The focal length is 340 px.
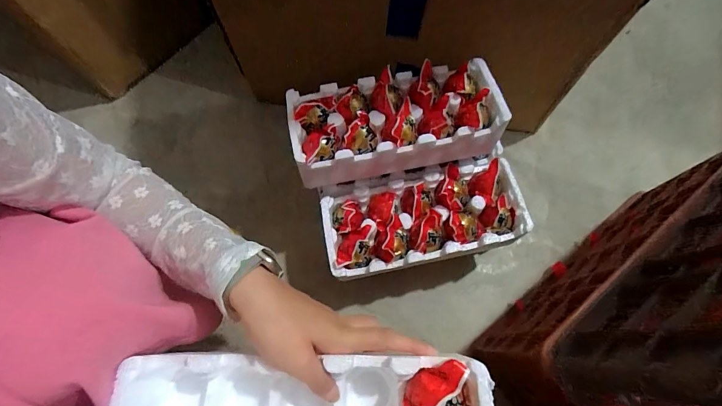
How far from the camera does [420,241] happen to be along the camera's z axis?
1.576 ft

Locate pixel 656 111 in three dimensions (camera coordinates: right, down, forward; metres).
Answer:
(0.660, -0.204, 0.775)

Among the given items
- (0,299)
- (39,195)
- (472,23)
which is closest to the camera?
(0,299)

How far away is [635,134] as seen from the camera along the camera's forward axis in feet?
2.435

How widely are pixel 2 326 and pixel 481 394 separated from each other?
31.7cm

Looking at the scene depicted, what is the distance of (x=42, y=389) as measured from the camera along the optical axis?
209 millimetres

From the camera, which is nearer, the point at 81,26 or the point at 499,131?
the point at 499,131

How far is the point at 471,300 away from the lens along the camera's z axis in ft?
1.937

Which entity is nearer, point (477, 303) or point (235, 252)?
point (235, 252)

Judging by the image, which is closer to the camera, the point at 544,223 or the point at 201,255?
the point at 201,255

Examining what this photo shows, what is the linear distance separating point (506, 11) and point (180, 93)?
0.665m

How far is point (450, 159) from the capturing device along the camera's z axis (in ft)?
1.635

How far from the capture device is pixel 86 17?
632 millimetres

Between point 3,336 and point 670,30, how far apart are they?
48.17 inches

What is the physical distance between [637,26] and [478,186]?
682 millimetres

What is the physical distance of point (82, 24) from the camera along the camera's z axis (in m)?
0.632

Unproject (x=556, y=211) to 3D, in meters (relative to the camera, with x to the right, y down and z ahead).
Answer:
(0.370, 0.016, 0.654)

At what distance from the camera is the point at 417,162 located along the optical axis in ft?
1.597

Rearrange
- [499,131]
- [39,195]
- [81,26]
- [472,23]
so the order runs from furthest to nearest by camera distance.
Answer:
1. [81,26]
2. [472,23]
3. [499,131]
4. [39,195]

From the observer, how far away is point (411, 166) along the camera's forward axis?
495 mm

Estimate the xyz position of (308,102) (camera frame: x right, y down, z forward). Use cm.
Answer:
(-7.2, -13.8, 47.3)

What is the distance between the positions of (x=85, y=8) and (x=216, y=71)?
0.858ft

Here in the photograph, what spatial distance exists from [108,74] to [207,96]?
0.196 meters
